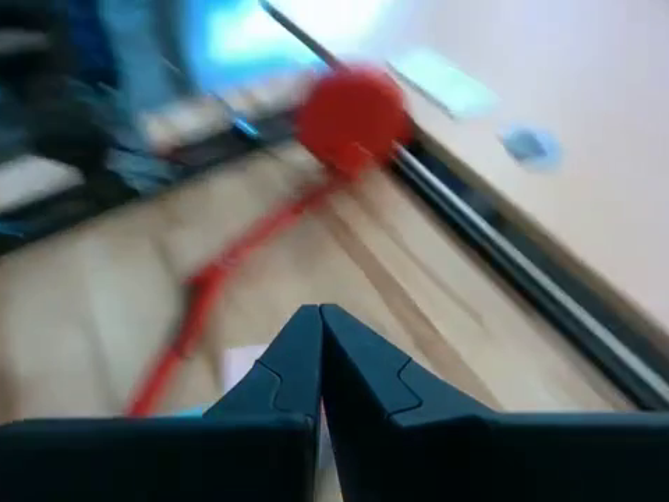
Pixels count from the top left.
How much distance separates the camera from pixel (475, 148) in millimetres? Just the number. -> 705
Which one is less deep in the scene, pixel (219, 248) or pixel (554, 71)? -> pixel (219, 248)
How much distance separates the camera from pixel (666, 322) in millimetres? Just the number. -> 520
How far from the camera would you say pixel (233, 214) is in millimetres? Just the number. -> 606
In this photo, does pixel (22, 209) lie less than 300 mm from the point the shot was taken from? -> Nope
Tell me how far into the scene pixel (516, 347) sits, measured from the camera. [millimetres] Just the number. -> 505
